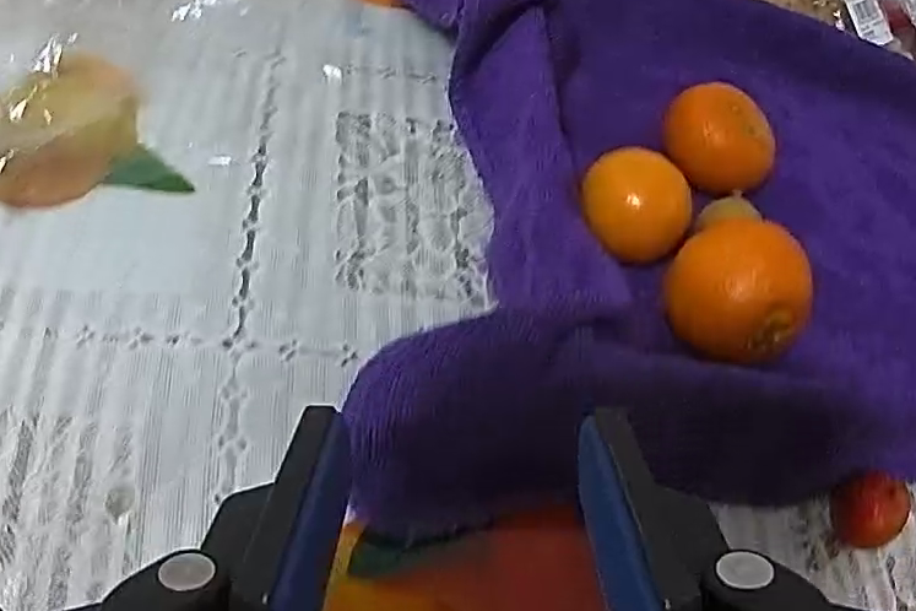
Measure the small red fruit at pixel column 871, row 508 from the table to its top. I'd say 0.7 inches.
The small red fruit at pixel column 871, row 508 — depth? Approximately 6.9 inches.
